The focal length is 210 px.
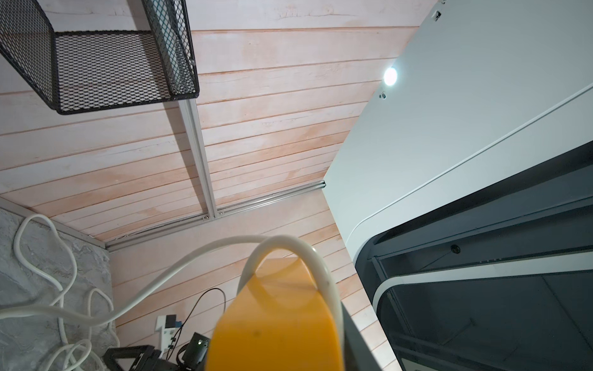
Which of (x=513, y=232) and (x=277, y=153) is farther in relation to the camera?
(x=513, y=232)

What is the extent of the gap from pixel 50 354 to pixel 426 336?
11.429ft

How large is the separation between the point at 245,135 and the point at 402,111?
147.7 cm

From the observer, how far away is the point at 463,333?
8.168 feet

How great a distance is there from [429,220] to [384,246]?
2.509 feet

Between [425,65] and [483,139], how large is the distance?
56.3 centimetres

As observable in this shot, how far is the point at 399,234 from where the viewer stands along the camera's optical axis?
2647 millimetres

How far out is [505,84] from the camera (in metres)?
1.140

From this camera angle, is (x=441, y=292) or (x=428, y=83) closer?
(x=428, y=83)

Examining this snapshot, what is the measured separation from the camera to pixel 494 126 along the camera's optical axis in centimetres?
125.7

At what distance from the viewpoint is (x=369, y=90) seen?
2.211ft

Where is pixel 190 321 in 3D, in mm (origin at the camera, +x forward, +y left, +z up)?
(755, 381, -460)

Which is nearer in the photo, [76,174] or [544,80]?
[76,174]

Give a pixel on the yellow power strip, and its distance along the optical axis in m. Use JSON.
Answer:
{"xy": [276, 323], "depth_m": 0.055}

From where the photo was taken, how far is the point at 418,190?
5.904ft

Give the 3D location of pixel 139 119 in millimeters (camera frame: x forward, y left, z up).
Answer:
(419, 312, 122)

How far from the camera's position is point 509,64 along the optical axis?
1.097 m

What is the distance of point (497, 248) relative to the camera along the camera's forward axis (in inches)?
81.07
